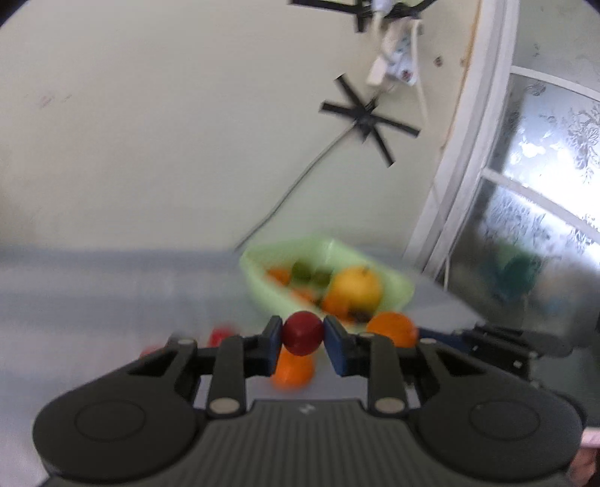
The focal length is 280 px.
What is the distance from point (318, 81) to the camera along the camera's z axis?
1.194 feet

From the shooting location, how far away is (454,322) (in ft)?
1.257

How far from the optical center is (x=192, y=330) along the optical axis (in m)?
0.253

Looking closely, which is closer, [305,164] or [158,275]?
[158,275]

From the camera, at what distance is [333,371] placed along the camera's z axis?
25.2 centimetres

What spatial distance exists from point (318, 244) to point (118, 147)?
0.322m

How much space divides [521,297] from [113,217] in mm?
760

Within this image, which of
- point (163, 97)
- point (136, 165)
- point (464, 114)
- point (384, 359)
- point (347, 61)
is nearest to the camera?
point (384, 359)

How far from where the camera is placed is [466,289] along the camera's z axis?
59.0 cm

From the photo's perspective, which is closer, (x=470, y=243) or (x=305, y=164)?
(x=305, y=164)

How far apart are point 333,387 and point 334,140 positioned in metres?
0.368

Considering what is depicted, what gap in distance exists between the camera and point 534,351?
0.148 metres

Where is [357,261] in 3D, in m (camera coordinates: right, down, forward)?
(0.071, 0.006, 0.395)

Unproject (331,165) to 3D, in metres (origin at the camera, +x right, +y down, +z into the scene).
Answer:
(0.041, -0.155, 0.454)

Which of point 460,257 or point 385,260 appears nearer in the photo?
point 385,260

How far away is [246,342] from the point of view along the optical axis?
0.109 metres

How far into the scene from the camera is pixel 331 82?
0.374m

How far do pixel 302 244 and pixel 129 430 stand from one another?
14.21 inches

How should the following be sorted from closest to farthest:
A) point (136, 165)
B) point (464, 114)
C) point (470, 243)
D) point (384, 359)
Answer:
point (384, 359) < point (136, 165) < point (464, 114) < point (470, 243)

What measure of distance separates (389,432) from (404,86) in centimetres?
54.6

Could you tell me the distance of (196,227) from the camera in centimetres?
40.3

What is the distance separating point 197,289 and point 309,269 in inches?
6.00

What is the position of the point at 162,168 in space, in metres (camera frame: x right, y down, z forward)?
(-0.199, -0.123, 0.334)
